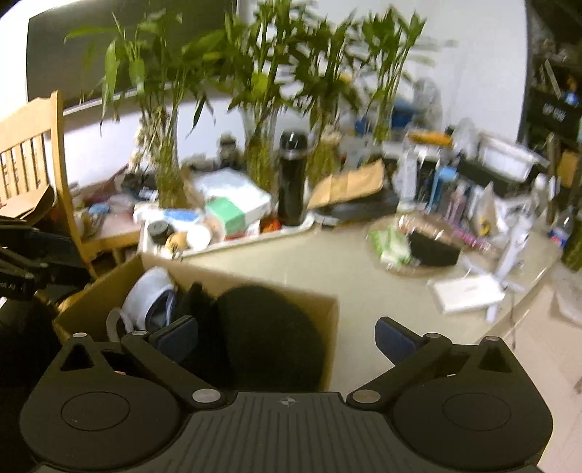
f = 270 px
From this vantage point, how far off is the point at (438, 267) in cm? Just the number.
54.9
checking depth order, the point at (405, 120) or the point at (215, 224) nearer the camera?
point at (215, 224)
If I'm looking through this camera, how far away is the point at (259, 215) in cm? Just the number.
64.3
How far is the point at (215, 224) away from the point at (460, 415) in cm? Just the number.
61.6
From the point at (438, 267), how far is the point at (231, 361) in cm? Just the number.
52.2
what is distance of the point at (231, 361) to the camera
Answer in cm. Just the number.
19.5
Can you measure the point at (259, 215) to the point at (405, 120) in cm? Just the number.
108.6
